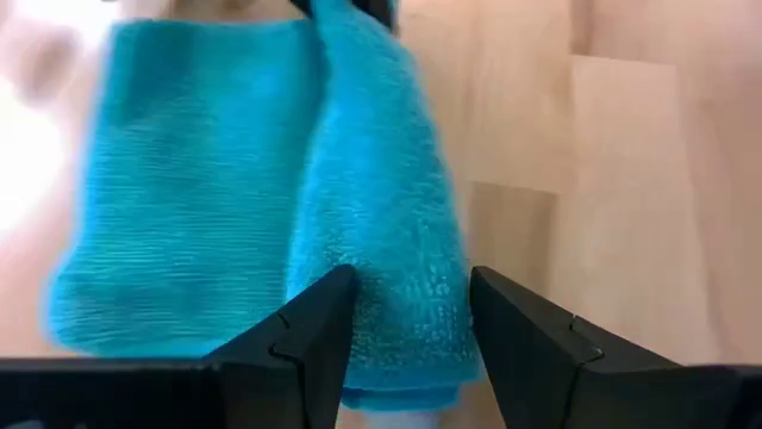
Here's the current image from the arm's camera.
Could you tell me the side and height adjustment to line the gripper up with the teal towel at pixel 266,176? Roughly is fine.
51 mm left and 23 mm up

Advance the TCP 16 mm along its approach direction: would it remain short of the teal towel at pixel 266,176? (Y/N)
Y

